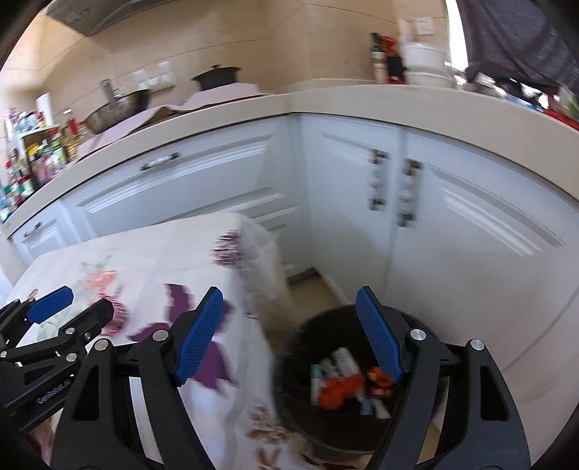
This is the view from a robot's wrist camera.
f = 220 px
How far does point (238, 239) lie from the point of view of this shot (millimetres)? 312 millimetres
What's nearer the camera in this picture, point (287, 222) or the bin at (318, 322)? the bin at (318, 322)
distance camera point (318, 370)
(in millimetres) 391 millimetres
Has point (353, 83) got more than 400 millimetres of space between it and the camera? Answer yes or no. yes
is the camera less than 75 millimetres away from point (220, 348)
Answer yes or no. no
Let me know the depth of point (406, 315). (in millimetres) 347 millimetres
